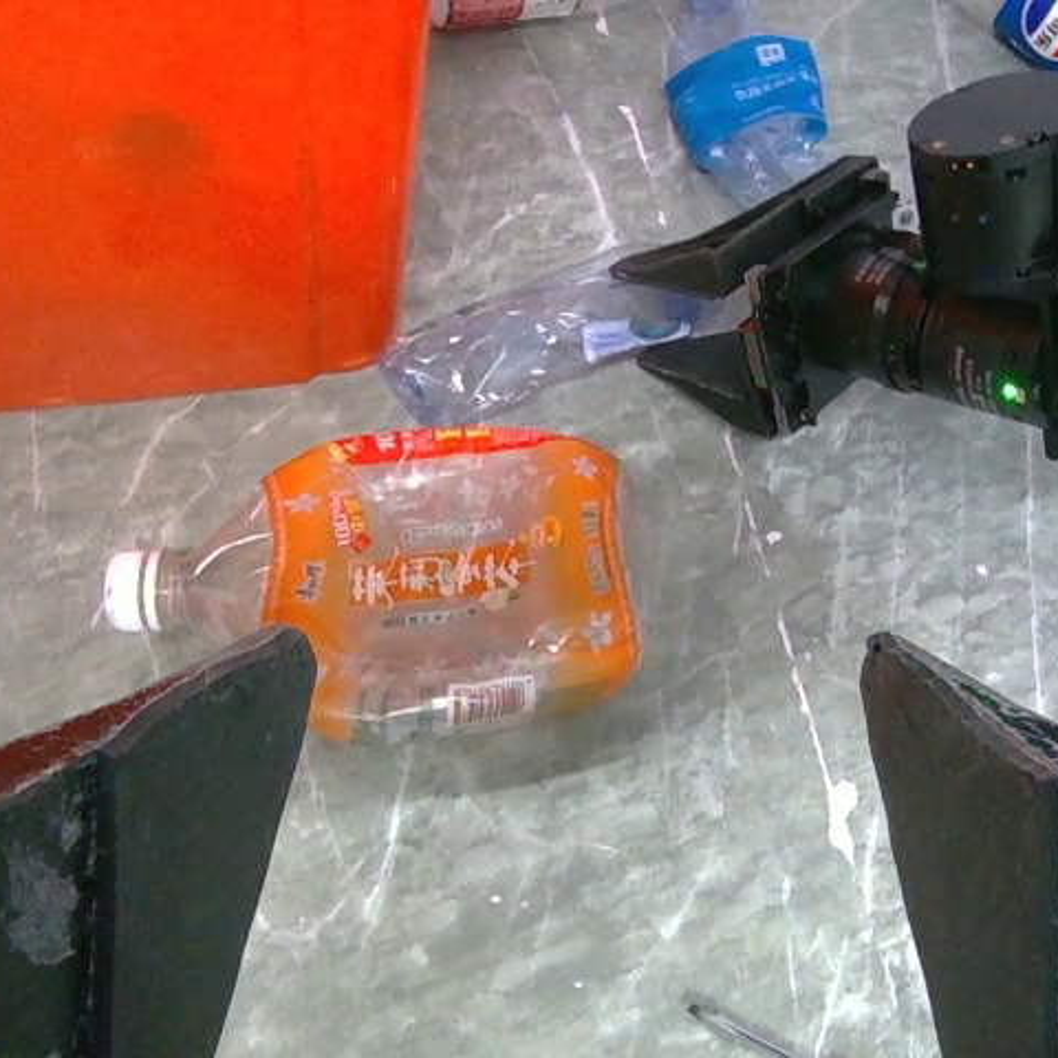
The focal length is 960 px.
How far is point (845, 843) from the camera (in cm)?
40.6
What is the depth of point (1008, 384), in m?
0.342
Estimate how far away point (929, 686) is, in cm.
11.7
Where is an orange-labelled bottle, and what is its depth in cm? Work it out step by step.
Pixel: (441, 578)
Endpoints: (105, 618), (624, 560)
Size in the image = sqrt((624 - 105)^2 + (618 - 560)^2) = 522 px
True size ≈ 19.2 cm
Depth = focal length * true size / size in the image = 960 * 19.2 / 522 = 35.3 cm
